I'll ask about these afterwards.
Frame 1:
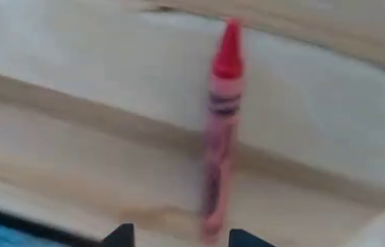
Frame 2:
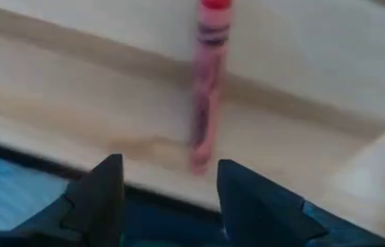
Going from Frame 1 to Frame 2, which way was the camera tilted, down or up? Down
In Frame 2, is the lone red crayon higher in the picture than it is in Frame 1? Yes
